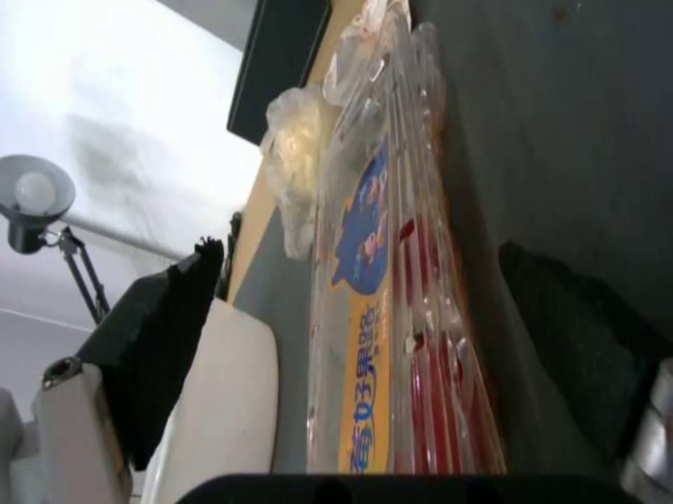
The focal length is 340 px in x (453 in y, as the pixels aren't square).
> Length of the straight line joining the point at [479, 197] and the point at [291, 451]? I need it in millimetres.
218
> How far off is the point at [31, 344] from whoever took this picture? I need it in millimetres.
1042
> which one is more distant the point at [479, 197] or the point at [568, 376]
point at [479, 197]
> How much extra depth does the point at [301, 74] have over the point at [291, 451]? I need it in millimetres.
246
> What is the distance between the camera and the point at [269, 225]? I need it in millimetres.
554
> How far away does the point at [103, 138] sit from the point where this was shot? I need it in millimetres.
783
